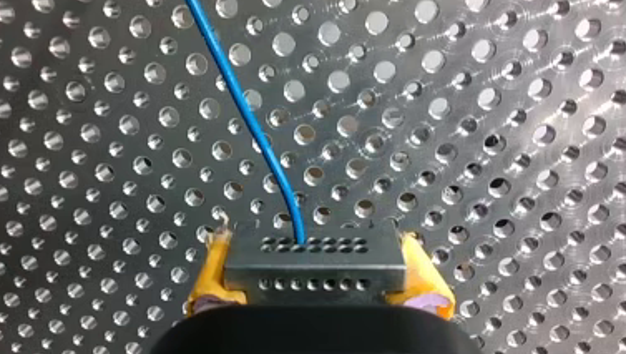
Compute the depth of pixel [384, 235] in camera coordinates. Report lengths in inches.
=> 4.8 in
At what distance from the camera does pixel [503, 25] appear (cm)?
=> 20.4 cm
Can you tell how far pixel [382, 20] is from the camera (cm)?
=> 20.7 cm
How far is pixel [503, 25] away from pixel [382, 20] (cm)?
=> 4.8 cm
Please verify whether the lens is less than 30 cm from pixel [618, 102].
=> yes
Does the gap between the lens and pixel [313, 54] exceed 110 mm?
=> yes
